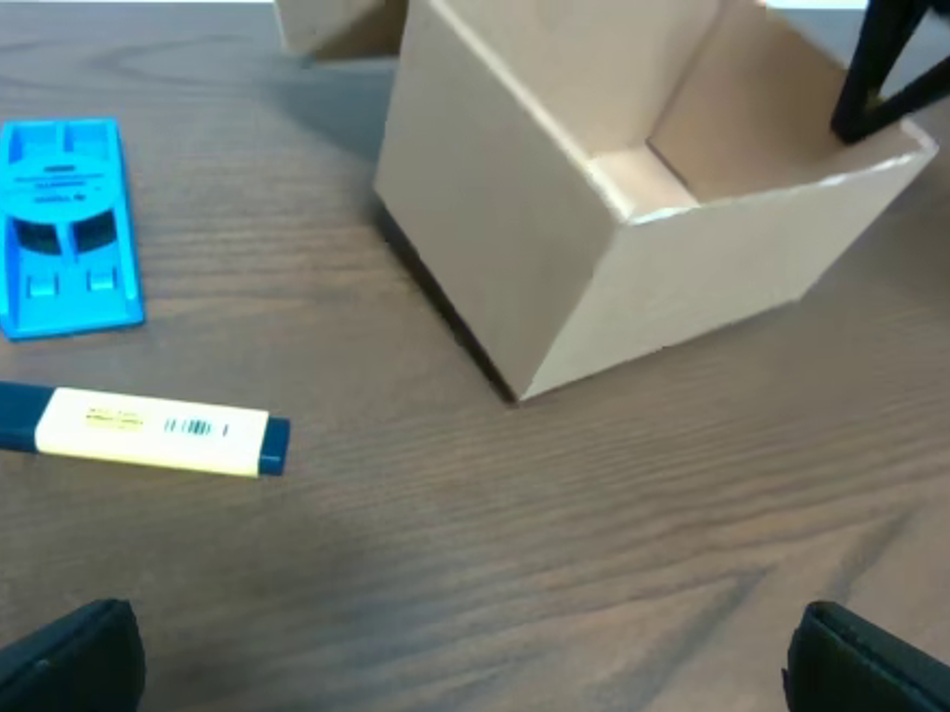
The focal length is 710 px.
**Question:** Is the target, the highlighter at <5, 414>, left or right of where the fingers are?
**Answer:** left

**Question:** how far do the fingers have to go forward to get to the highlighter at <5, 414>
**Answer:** 13.7 cm

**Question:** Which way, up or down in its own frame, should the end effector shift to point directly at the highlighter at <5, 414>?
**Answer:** down

